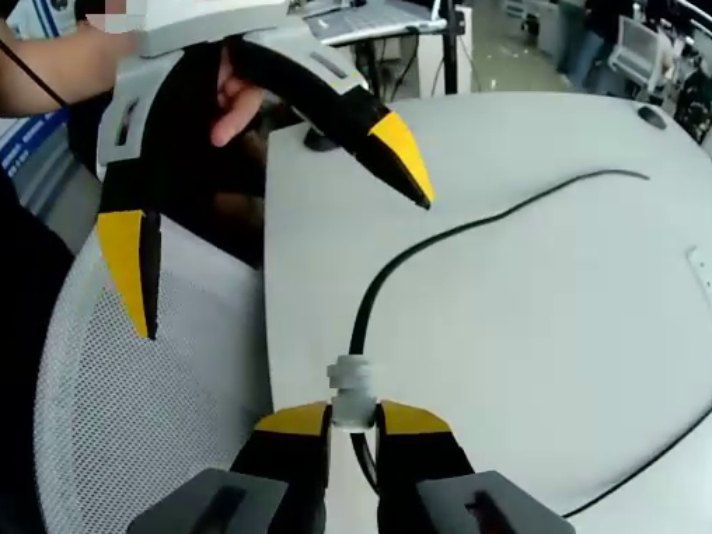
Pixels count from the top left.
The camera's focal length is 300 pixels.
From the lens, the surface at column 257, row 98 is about 5.7 inches away.
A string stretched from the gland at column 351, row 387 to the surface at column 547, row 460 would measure 8.0 inches.
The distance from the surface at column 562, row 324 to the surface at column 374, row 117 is 9.8 inches.
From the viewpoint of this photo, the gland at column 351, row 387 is 4.4 inches away.
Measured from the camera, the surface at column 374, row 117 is 5.2 inches away.
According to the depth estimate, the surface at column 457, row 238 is 11.8 inches from the camera.
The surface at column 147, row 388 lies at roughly 7.3 inches from the camera.
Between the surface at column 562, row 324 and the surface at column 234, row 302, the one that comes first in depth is the surface at column 562, row 324.
